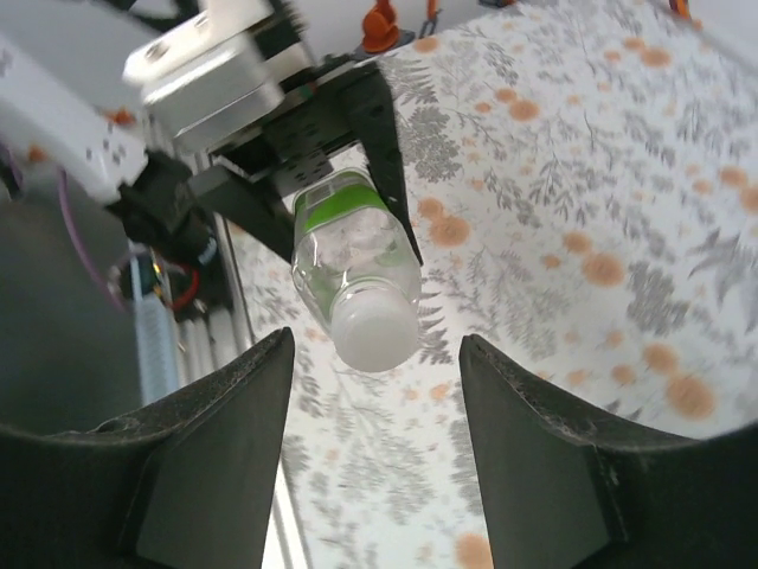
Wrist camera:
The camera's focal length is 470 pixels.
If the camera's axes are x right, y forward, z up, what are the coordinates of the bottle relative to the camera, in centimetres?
-1.0, 19.5, 0.4
